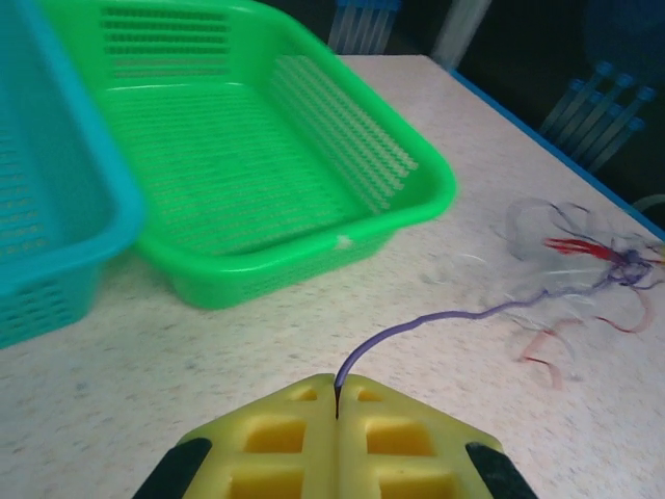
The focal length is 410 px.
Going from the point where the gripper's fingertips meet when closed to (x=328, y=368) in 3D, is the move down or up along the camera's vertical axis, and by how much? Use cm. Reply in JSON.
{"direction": "down", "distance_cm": 5.4}

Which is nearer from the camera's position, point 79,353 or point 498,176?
point 79,353

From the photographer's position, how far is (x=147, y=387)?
255 millimetres

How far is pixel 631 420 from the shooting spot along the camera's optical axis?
0.344 meters

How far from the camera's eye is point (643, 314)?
0.448 meters

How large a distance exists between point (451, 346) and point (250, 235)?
0.198 metres

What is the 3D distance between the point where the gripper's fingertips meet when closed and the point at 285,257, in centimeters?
14.4

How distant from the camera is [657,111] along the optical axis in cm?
58.4

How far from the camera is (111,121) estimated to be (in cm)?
40.5

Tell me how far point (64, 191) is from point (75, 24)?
203 mm

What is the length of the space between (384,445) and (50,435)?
0.777 feet

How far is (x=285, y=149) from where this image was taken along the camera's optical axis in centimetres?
45.7

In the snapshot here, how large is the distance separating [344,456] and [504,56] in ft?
2.782

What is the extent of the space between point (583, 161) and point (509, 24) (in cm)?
28.0

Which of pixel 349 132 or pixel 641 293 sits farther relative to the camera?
pixel 641 293

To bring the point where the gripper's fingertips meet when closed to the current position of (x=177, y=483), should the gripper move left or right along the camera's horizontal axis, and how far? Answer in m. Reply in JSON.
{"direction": "left", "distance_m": 0.022}

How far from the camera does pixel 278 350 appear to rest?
29.8cm

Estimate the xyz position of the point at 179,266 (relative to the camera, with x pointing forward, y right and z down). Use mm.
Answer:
(209, -79, 9)

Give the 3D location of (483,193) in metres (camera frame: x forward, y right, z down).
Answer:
(0.521, 0.195, -0.071)

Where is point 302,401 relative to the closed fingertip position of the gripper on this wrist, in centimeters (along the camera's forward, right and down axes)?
(-1.6, -0.7, -0.5)

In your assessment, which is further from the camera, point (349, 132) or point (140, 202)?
point (349, 132)

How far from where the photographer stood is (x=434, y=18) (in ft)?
2.474

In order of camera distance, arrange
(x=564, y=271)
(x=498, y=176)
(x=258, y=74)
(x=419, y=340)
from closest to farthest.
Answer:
(x=419, y=340) < (x=564, y=271) < (x=258, y=74) < (x=498, y=176)

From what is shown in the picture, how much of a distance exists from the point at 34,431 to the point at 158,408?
0.064 meters

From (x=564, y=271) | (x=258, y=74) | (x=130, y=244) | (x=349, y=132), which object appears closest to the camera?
(x=130, y=244)

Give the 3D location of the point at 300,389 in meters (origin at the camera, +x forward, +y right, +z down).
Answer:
(0.082, -0.006, 0.028)

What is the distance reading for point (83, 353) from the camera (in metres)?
0.257
